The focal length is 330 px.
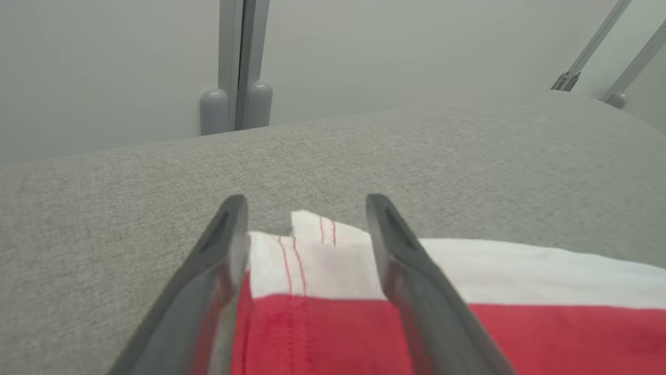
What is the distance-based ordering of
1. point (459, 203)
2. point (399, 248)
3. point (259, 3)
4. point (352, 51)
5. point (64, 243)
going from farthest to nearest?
point (352, 51), point (259, 3), point (459, 203), point (64, 243), point (399, 248)

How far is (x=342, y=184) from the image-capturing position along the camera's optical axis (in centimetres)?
18.3

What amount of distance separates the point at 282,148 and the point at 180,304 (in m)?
0.13

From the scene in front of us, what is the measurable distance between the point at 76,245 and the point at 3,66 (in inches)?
13.52

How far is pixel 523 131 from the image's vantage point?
31.5 centimetres

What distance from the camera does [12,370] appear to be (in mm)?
82

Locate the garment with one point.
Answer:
(316,260)

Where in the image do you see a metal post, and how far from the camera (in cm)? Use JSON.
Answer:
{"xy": [235, 23], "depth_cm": 42.2}

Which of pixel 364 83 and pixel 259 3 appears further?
pixel 364 83

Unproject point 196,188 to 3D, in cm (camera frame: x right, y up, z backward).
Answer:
(-6.2, -0.1, -15.0)

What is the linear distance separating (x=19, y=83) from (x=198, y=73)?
7.67 inches

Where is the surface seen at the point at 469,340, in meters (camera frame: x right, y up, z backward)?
(0.026, -0.029, -0.064)

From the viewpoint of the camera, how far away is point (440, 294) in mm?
74

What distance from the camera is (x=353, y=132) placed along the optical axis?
230 millimetres

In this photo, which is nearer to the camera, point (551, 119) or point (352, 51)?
point (551, 119)

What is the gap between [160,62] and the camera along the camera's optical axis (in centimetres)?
40.1

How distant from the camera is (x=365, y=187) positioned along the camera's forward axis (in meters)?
0.18

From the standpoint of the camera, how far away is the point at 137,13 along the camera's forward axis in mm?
351

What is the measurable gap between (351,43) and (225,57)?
7.39 inches
